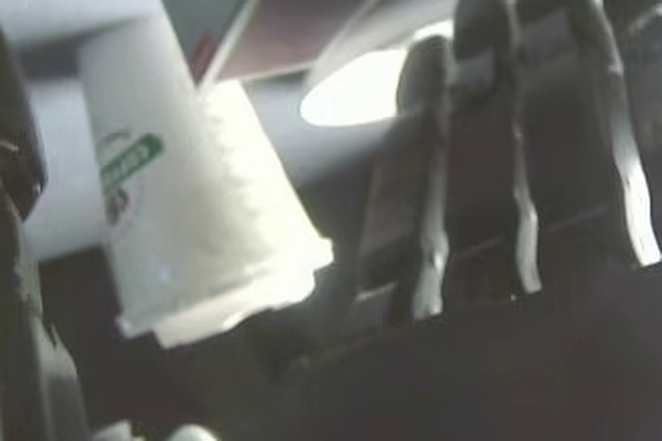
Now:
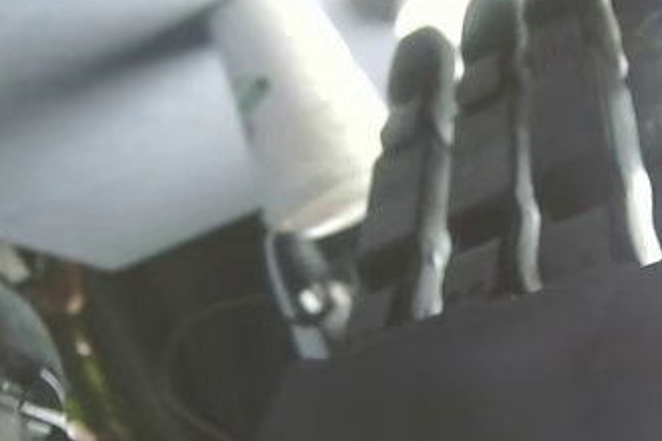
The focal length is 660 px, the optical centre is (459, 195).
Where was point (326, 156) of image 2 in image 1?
[233, 247]
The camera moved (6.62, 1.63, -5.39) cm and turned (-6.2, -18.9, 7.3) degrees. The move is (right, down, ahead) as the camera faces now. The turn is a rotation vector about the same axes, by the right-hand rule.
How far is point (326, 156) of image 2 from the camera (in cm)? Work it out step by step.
Match in image 1: (233, 247)
Lens distortion: small
Without the rotation = (233, 247) rotated by (6.2, 18.9, -7.3) degrees = (462, 187)
Shift in x = 462 - 326 = 136 px
Pixels from centre = 462 - 459 = 3 px
Depth = (focal length · move right - pixels from centre · move ahead) / shift = (660 · 6.62 - 3 · (-5.39)) / 136 = (4369.2 - (-16.17)) / 136 = 4385.37 / 136 = 32.2 cm
